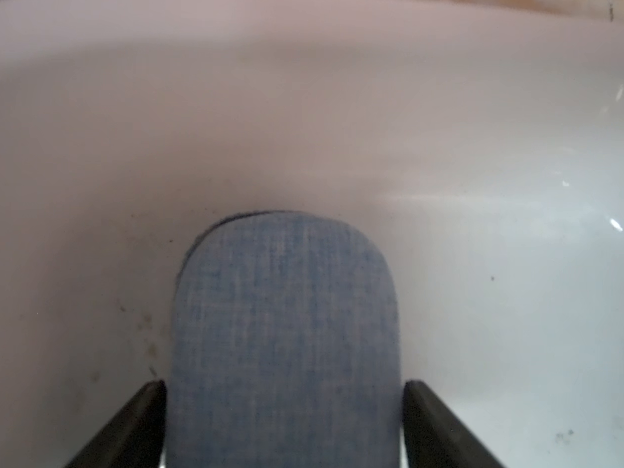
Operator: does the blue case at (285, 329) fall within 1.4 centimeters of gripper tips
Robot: No.
